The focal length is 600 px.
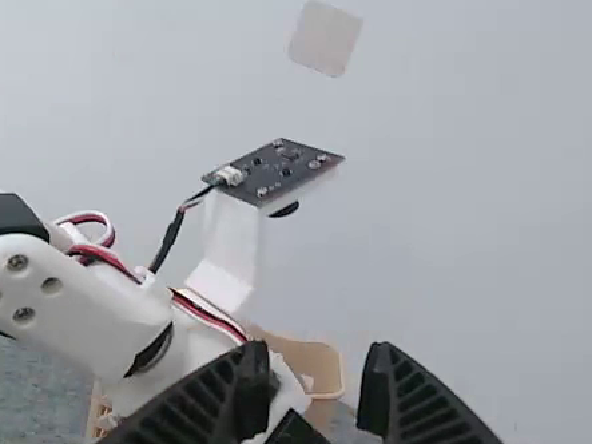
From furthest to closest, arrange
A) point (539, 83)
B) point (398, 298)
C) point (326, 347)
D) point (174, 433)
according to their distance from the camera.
point (398, 298), point (539, 83), point (326, 347), point (174, 433)

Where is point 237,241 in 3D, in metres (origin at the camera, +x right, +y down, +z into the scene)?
(-0.021, 0.007, 0.215)

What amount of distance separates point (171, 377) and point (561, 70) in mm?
515

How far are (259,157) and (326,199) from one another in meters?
0.385

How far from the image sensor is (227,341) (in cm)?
20.9

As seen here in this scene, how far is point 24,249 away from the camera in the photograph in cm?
16.9

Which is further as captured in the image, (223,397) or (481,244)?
(481,244)

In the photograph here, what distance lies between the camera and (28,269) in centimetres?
17.1

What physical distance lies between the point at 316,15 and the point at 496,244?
290 mm

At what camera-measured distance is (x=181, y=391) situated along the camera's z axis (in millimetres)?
105

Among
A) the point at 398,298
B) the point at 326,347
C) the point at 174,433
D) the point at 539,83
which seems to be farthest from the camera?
the point at 398,298

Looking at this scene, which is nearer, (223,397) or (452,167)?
(223,397)

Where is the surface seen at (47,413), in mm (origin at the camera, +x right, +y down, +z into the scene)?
(-209, 162, 512)

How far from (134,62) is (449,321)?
1.357 feet

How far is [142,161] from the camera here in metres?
0.609

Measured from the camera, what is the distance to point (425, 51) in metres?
0.578

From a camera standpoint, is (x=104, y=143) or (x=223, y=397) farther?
(x=104, y=143)

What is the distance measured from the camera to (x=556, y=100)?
584 mm

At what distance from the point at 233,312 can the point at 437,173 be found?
1.417ft

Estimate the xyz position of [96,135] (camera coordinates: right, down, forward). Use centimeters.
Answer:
(-19.5, -8.4, 60.5)

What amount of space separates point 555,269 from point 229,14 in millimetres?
416

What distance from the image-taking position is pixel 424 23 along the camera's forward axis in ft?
1.877

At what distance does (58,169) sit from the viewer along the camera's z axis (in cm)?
61.3
